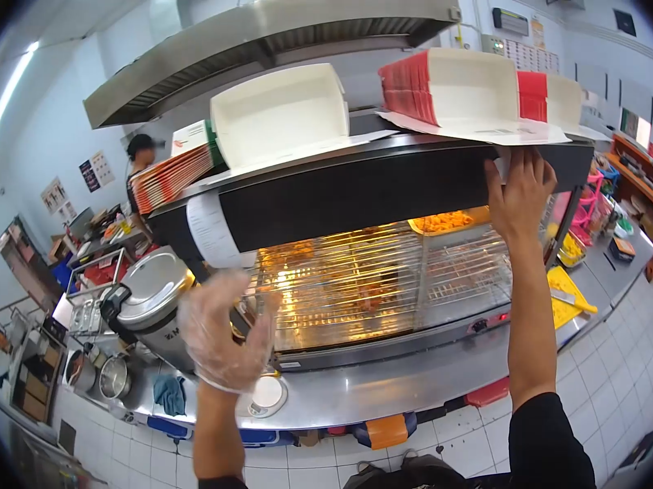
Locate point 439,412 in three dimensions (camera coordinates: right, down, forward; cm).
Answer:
(61.5, 93.7, 105.4)

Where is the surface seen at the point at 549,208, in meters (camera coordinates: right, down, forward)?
(0.592, -0.096, 0.463)

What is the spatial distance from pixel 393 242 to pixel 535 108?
1.661 ft

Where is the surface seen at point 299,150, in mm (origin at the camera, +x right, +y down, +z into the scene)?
(-37, -130, 330)

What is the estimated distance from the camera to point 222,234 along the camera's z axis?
330 millimetres

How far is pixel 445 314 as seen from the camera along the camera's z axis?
0.75 meters

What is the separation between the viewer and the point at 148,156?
144.6 cm

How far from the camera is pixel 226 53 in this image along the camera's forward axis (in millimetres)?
1430

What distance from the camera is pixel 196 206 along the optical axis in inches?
12.75

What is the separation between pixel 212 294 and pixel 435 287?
0.68 metres

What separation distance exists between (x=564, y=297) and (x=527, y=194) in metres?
0.84

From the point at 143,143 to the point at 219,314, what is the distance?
1.85 metres

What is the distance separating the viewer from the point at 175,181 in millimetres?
317

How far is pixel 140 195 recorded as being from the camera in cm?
30.6

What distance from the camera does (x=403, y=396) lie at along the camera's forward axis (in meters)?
0.68

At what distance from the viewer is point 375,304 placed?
2.326 feet
